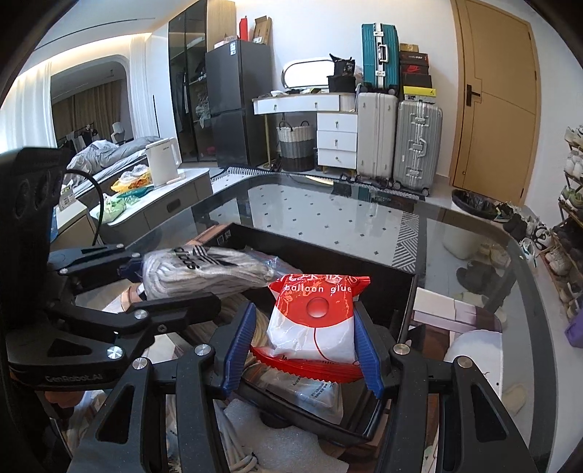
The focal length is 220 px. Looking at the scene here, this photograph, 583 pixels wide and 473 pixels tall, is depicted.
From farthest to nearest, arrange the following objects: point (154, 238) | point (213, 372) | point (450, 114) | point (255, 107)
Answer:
1. point (255, 107)
2. point (450, 114)
3. point (154, 238)
4. point (213, 372)

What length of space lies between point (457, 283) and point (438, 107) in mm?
1921

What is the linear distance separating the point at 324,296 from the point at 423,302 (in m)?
0.187

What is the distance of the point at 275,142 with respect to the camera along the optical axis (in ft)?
7.739

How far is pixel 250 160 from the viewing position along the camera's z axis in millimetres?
2375

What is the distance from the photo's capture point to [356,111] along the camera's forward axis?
166.1 cm

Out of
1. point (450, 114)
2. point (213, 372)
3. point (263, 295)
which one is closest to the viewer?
point (213, 372)

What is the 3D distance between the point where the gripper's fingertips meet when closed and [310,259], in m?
0.077

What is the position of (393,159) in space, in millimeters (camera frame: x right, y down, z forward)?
(823, -841, 1782)

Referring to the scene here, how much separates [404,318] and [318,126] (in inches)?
84.88

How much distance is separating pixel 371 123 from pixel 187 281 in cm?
200.9

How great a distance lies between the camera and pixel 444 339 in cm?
19.5

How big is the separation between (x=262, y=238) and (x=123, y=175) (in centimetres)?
146.0

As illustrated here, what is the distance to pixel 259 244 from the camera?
22.0cm

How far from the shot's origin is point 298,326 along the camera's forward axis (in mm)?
108

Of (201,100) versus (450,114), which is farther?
(201,100)

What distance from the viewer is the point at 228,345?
0.078 m

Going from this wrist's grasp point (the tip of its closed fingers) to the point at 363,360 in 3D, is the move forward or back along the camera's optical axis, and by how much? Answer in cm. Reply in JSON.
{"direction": "back", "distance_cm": 4.4}

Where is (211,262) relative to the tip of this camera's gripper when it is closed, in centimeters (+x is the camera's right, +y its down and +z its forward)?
(-6.6, -3.0, 2.2)

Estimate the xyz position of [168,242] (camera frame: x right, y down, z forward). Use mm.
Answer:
(-257, -18, 374)

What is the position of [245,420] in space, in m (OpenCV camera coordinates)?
(-0.044, 0.130, 0.133)

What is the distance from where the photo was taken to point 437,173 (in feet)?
6.457

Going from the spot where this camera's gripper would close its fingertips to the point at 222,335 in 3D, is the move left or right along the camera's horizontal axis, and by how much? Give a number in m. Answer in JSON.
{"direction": "left", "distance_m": 0.034}

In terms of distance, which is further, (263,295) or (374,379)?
(263,295)

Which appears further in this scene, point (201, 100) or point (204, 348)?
point (201, 100)

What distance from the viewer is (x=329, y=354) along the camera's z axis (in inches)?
3.79

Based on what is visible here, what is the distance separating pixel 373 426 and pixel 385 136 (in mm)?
2039
